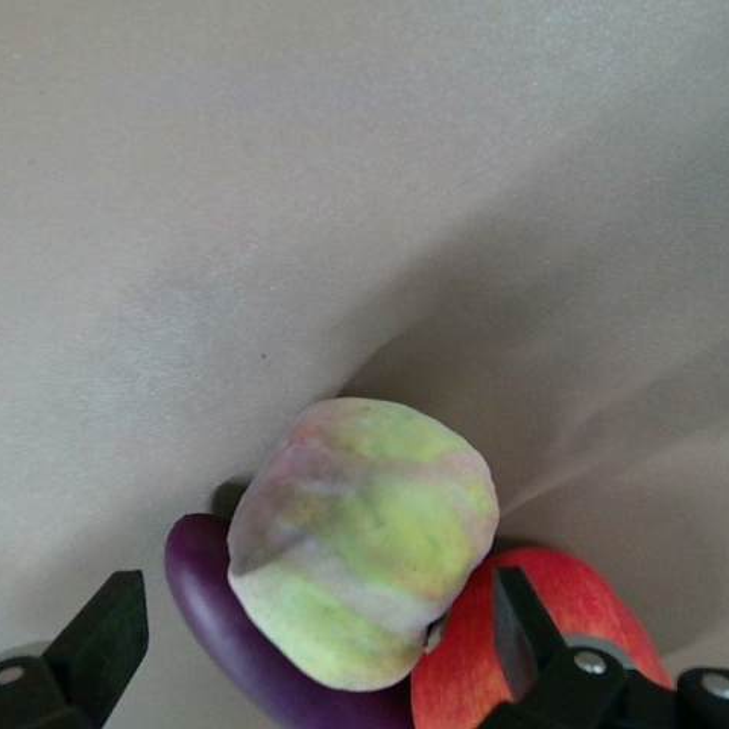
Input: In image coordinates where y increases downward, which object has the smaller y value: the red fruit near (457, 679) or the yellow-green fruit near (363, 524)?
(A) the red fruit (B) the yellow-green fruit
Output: (B)
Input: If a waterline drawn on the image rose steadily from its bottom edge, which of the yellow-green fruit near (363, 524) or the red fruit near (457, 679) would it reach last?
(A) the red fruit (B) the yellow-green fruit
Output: (B)
